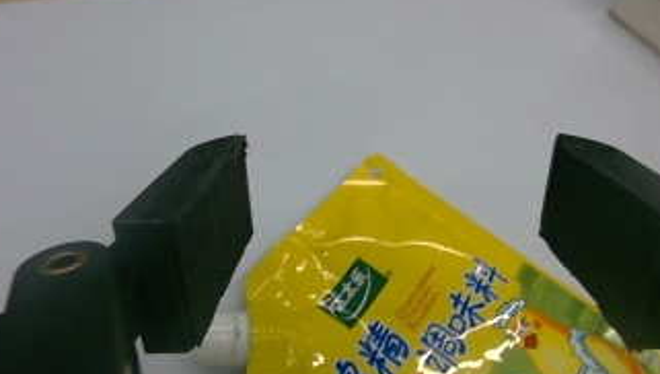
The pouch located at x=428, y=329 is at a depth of 20 centimetres.
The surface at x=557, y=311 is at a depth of 21 centimetres.
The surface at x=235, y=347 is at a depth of 18 centimetres.
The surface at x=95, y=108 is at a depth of 27 centimetres.
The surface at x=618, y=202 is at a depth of 8 centimetres.
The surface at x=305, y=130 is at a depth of 28 centimetres.
